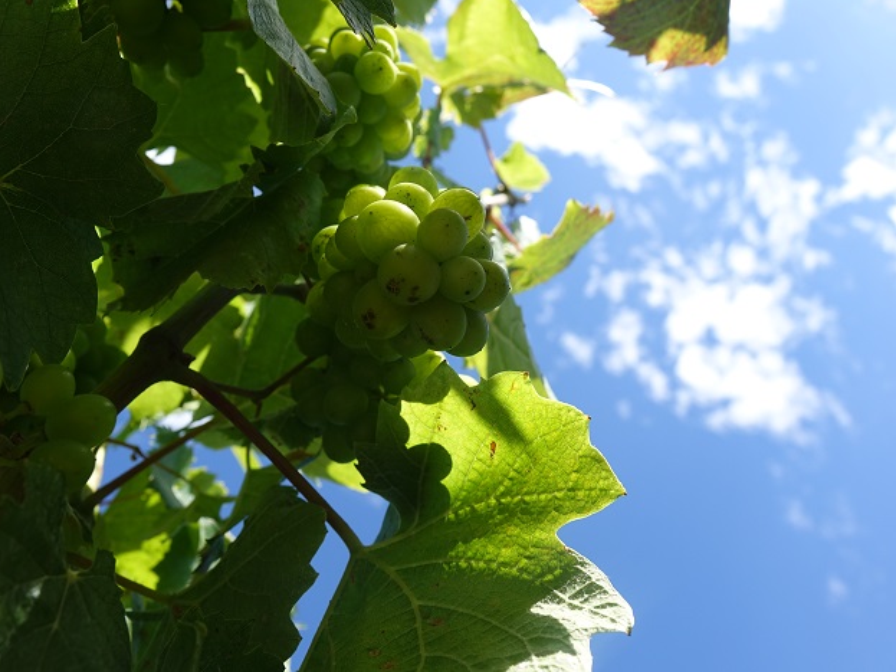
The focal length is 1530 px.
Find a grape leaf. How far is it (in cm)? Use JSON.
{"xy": [476, 538], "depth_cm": 40.7}
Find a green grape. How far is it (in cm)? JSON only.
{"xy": [82, 420], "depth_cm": 35.1}
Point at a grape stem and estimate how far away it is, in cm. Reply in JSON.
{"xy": [268, 451], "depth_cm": 40.8}
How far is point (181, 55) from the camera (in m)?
0.460
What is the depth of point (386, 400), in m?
0.431
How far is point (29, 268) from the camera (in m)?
0.364
